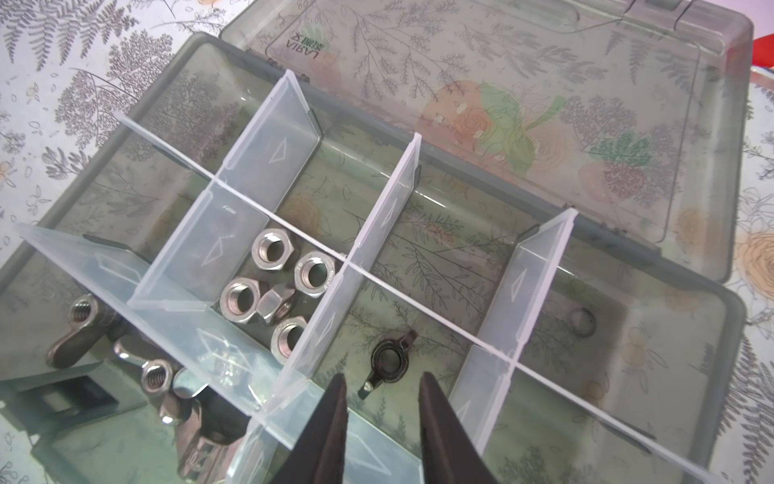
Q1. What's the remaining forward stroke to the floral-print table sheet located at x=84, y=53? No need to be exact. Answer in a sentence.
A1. The fingertips would come level with the floral-print table sheet located at x=84, y=53 after a forward move of 21 centimeters.

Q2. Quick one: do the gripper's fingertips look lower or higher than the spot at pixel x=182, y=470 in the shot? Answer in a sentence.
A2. The gripper's fingertips are higher in the shot.

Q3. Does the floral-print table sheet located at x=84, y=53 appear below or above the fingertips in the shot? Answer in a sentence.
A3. In the shot, the floral-print table sheet located at x=84, y=53 is above the fingertips.

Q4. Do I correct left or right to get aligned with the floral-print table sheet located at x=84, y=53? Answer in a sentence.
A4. Relative to my fingers, the floral-print table sheet located at x=84, y=53 is on my left.

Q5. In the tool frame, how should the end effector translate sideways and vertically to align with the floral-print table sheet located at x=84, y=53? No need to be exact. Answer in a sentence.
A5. The sideways and vertical offset from the gripper's axis to the floral-print table sheet located at x=84, y=53 is 25 centimeters left and 11 centimeters up.

